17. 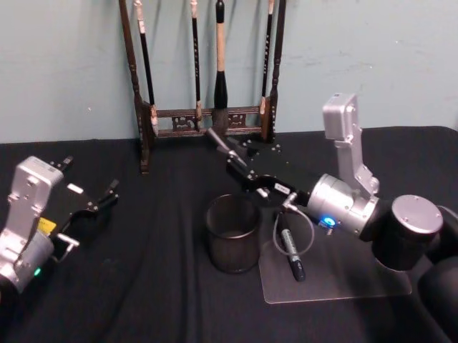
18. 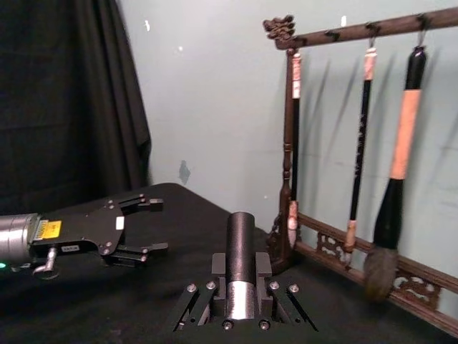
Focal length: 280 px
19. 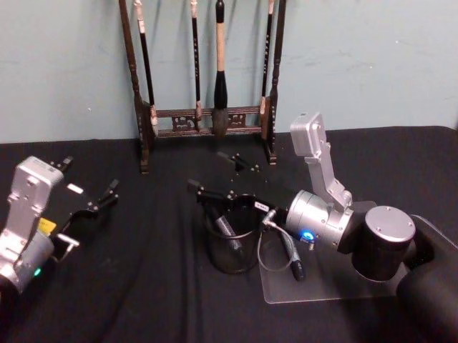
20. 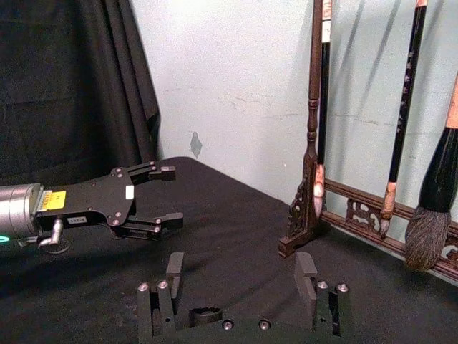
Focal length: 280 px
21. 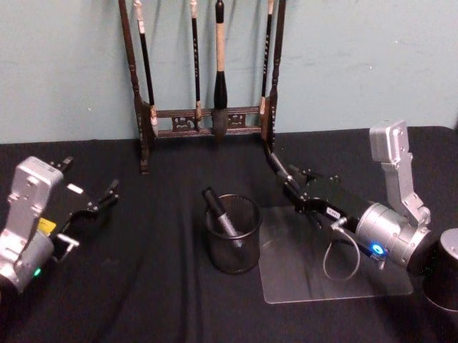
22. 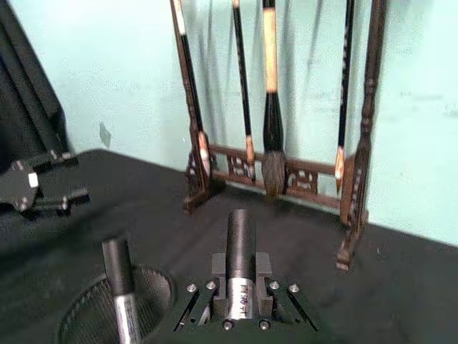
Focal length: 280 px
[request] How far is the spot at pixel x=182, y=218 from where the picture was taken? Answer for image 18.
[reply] The spot at pixel x=182, y=218 is at a depth of 63.6 cm.
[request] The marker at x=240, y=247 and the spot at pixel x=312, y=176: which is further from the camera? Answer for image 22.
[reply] Comparing the marker at x=240, y=247 with the spot at pixel x=312, y=176, the object at greater depth is the spot at pixel x=312, y=176.
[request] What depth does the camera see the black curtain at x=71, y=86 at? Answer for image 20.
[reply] The camera is separated from the black curtain at x=71, y=86 by 80.9 cm.
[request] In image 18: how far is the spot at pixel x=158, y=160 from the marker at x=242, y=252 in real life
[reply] Between the marker at x=242, y=252 and the spot at pixel x=158, y=160, the distance is 82.0 cm.
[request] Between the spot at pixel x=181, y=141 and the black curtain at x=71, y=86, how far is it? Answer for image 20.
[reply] The distance from the black curtain at x=71, y=86 to the spot at pixel x=181, y=141 is 35.2 cm.
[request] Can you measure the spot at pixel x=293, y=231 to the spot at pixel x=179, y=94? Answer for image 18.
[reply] The vector from the spot at pixel x=293, y=231 to the spot at pixel x=179, y=94 has a length of 48.6 cm.
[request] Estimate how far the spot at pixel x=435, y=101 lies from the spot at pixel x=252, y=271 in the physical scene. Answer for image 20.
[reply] Straight-line distance, the spot at pixel x=252, y=271 to the spot at pixel x=435, y=101: 28.5 cm.
